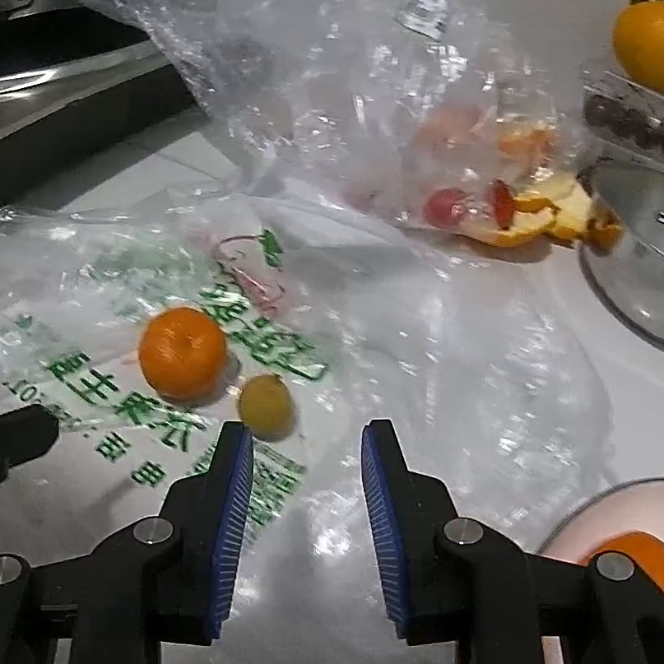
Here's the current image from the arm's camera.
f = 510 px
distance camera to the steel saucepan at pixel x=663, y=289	25.1 cm
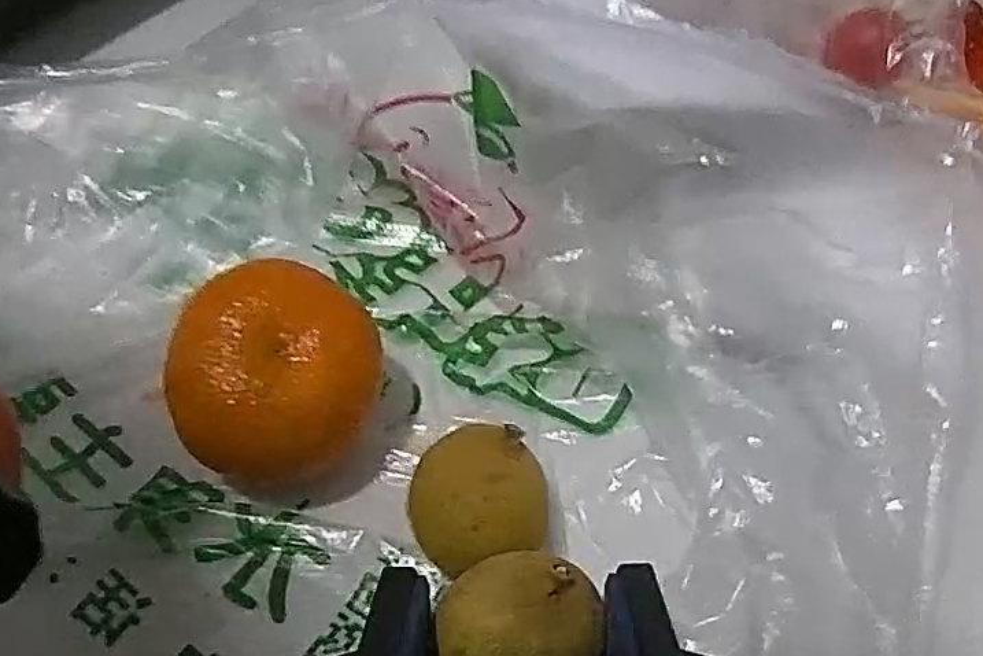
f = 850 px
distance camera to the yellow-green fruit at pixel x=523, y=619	10.9 cm
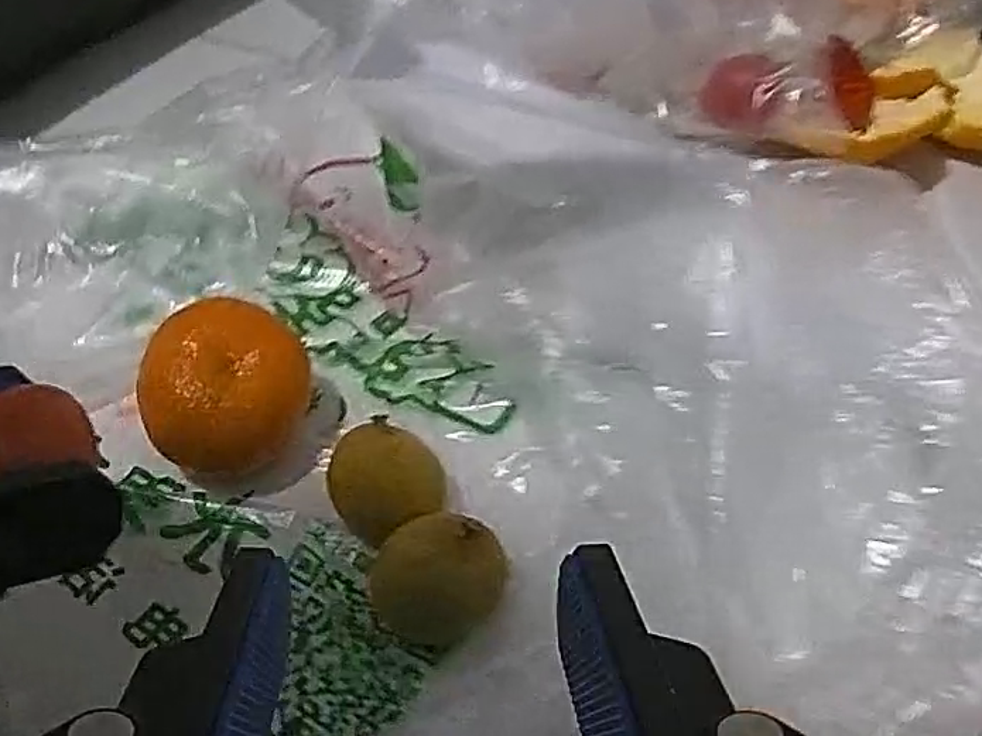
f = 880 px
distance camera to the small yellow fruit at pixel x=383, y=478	17.5 cm
